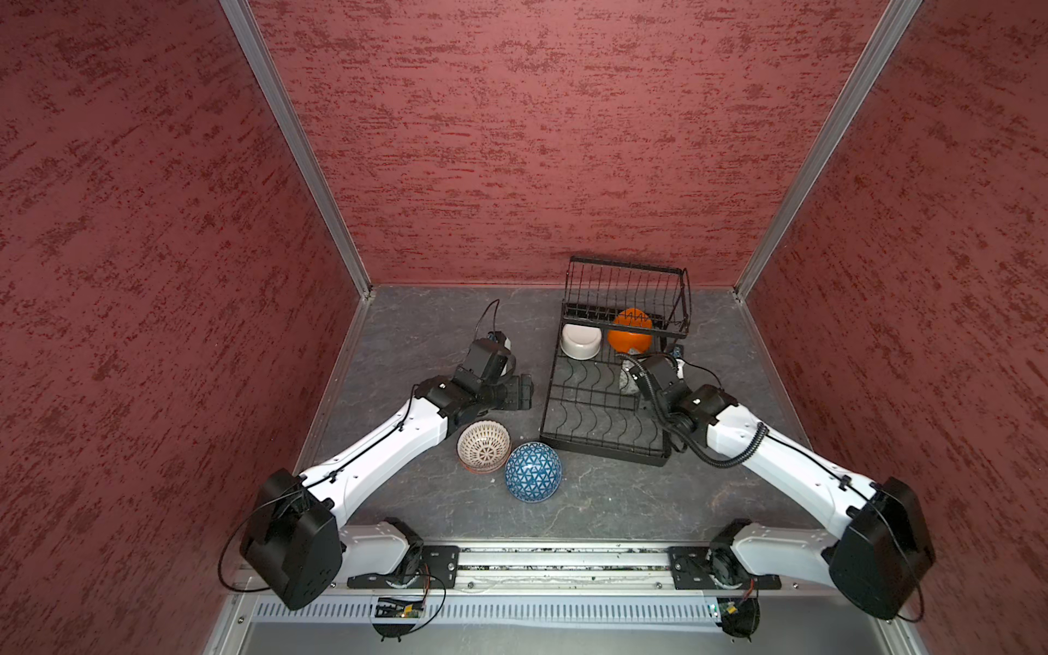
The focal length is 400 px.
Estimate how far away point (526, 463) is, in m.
0.85
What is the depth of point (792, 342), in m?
1.05
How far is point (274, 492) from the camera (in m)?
0.42
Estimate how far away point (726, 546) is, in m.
0.65
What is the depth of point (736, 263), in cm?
120.8
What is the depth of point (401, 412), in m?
0.53
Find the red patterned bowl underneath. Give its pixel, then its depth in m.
(474, 469), 0.818 m
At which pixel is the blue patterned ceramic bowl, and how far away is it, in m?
(533, 471), 0.843 m
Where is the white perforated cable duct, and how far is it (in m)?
(702, 609), 0.717 m
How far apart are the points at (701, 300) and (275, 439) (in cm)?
117.4
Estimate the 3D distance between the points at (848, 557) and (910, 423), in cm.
43.6
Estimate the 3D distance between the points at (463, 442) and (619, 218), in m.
0.70
